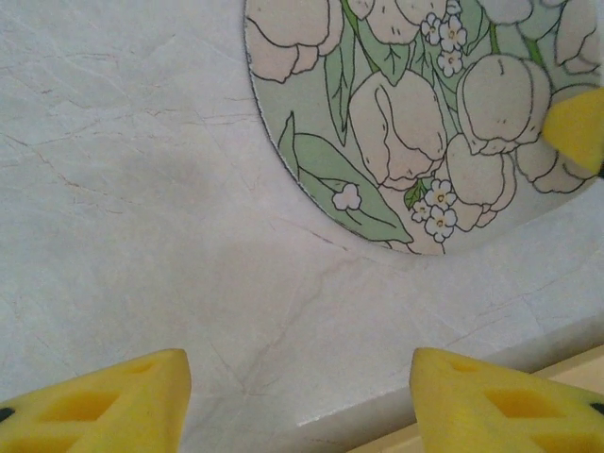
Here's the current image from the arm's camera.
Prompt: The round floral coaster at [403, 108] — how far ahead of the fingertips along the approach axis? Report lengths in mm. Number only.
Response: 94

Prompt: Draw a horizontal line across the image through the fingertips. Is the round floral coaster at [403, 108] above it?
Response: yes

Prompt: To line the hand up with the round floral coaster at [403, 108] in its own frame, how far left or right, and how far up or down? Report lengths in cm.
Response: right 4.4; up 4.9

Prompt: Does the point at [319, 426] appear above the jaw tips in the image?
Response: no

